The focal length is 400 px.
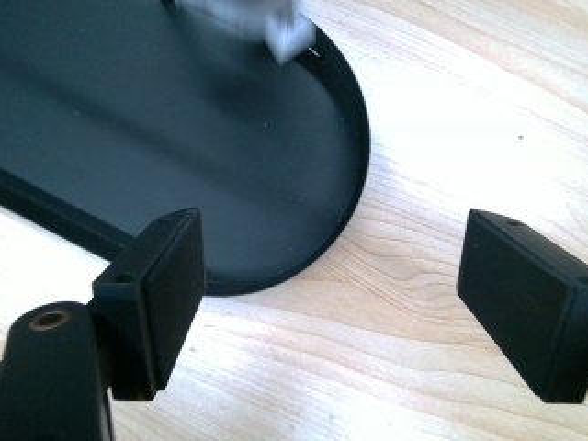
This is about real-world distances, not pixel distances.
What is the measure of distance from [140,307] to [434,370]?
0.199m

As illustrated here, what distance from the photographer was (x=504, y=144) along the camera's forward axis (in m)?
0.225

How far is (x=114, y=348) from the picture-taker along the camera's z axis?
71 mm

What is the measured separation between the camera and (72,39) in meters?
0.228

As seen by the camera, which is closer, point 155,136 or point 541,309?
point 541,309

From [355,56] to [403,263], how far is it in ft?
0.399

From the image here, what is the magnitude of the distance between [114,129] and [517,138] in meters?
0.229

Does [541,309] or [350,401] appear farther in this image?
[350,401]

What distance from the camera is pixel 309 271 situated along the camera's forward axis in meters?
0.226

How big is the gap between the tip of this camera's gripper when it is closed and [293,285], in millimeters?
118

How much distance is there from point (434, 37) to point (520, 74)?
0.054 metres

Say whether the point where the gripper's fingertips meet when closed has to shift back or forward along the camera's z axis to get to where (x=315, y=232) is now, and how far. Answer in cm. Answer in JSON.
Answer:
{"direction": "forward", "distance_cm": 11.2}

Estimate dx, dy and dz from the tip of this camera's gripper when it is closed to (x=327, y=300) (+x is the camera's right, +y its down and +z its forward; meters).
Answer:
(0.009, 0.037, 0.113)

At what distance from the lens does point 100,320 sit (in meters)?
0.070

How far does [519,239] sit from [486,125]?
6.46 inches

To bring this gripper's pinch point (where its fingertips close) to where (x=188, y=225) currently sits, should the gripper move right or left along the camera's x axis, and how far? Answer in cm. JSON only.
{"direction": "left", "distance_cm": 3.5}

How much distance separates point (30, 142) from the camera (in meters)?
0.229

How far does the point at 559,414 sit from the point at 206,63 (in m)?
0.281

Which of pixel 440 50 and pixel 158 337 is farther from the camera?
pixel 440 50

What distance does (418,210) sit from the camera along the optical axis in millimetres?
225

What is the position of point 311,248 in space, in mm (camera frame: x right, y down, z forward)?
(10, 16, 224)

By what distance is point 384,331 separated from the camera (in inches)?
8.84

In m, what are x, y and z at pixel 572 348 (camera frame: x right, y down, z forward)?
(0.049, 0.023, 0.070)

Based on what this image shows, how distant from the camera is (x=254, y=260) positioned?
0.225 m

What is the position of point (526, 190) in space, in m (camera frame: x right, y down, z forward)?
(0.132, -0.017, 0.224)
